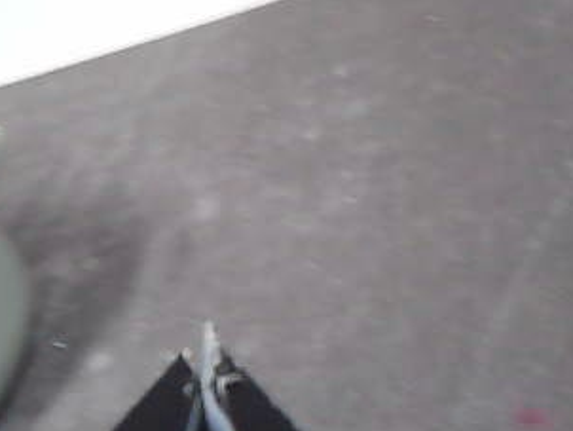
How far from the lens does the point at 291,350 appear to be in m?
0.374

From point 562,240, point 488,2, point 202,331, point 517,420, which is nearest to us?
point 517,420

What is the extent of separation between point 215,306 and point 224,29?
395 mm

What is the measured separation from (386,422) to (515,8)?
14.06 inches

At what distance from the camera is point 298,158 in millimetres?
513

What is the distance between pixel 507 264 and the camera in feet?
1.232

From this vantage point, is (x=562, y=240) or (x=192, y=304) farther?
(x=192, y=304)

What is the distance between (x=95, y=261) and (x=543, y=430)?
278mm

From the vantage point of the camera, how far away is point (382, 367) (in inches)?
13.72

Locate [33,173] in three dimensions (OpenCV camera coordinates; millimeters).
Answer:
(-189, -31, 624)

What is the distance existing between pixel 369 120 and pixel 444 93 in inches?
1.83

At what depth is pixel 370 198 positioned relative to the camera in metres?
0.452

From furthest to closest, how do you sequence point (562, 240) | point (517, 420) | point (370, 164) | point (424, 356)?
point (370, 164) → point (562, 240) → point (424, 356) → point (517, 420)

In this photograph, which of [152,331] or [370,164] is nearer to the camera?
[152,331]

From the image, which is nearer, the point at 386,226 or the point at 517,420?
the point at 517,420

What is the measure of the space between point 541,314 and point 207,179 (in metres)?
0.244

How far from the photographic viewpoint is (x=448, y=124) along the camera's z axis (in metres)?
0.490

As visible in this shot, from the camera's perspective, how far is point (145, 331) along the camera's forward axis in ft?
1.378

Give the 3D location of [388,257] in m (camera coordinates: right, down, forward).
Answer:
(0.047, 0.020, 0.406)

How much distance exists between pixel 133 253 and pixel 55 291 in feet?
0.161

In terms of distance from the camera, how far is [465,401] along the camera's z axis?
1.053 ft

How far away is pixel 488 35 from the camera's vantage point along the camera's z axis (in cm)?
56.6

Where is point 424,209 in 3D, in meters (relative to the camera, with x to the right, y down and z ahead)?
(0.067, -0.003, 0.429)
